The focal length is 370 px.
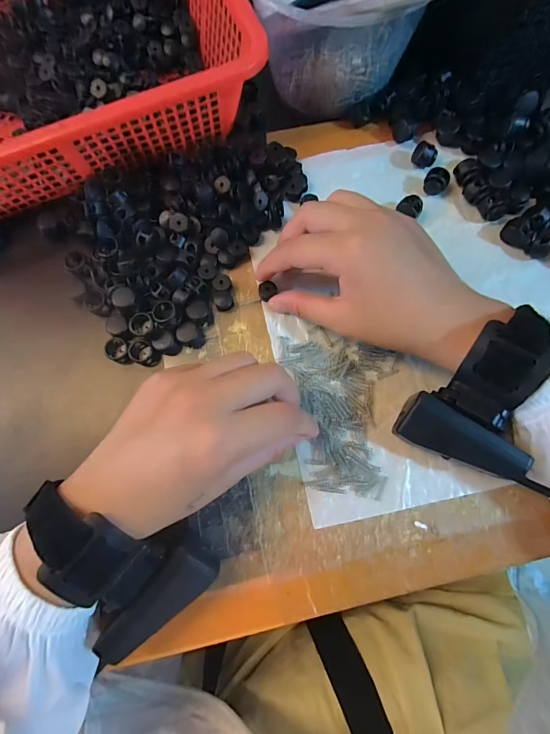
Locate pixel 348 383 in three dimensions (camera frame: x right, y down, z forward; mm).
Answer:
(51, 12, 253)

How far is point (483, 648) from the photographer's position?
323 millimetres

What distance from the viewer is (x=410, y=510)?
235 mm

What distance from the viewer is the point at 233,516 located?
0.782 feet

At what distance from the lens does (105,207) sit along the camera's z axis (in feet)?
0.892

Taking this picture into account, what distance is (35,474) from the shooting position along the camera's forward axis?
0.830 feet

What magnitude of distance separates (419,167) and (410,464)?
0.228 meters

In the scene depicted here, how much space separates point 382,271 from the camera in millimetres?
206

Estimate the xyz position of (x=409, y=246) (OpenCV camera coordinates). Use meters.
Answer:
(0.077, -0.069, 0.211)

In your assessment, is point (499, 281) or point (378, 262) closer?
point (378, 262)

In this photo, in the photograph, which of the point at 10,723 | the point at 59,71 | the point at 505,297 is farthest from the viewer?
the point at 59,71

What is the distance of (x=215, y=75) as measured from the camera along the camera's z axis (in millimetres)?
243

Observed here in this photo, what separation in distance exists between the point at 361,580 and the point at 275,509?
0.067 metres

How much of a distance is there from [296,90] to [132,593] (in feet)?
1.208

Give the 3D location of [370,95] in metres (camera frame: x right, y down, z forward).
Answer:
(0.076, -0.216, 0.294)

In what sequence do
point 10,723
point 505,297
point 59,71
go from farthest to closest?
point 59,71, point 505,297, point 10,723

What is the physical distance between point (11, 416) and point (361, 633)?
1.107ft

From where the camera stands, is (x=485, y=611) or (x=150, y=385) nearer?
(x=150, y=385)

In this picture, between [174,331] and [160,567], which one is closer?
[160,567]

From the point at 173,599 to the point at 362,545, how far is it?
0.116 metres

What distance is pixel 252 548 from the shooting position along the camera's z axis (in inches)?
9.13

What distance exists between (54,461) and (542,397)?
304 mm

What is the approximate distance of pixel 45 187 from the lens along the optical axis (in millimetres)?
278
